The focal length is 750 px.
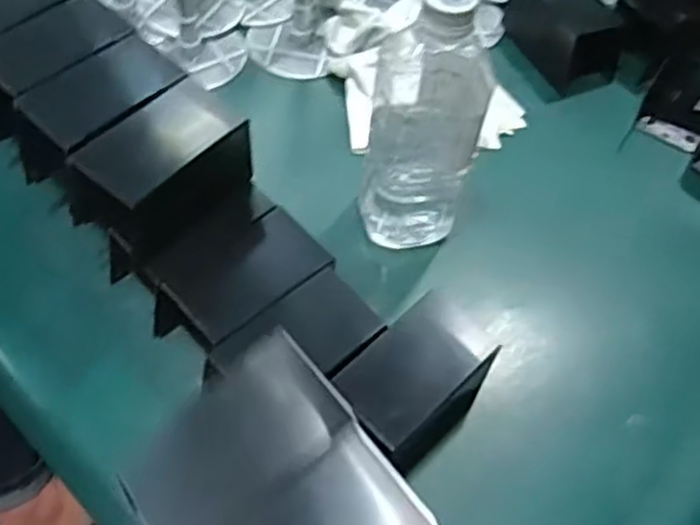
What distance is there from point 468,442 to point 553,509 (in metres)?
0.061

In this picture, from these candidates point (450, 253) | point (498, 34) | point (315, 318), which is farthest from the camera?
point (498, 34)

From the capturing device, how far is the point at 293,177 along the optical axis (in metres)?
0.574

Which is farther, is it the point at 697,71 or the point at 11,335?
the point at 697,71

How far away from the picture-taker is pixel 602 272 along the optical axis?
21.51 inches

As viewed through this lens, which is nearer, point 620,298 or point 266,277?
point 266,277

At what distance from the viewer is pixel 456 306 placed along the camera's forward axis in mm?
519

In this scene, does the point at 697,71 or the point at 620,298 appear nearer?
the point at 620,298

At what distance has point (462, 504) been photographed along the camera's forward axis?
0.448 meters

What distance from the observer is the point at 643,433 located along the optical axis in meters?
0.471

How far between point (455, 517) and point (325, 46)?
16.04 inches

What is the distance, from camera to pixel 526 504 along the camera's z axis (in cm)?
44.7

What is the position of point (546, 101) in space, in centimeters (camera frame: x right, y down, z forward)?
(16.9, -13.9, 64.6)

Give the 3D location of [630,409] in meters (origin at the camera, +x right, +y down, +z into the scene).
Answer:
(0.177, 0.093, 0.479)

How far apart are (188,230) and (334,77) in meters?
0.233

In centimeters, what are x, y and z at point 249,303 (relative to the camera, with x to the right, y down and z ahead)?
(-6.0, 2.5, 45.4)

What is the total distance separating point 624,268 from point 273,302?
0.862 ft

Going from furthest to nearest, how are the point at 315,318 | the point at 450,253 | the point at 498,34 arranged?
the point at 498,34, the point at 450,253, the point at 315,318

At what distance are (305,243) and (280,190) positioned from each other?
97mm

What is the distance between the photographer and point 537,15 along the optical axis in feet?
2.270

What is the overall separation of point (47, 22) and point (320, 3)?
0.261 meters

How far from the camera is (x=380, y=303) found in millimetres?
501

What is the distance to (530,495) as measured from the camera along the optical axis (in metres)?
0.450
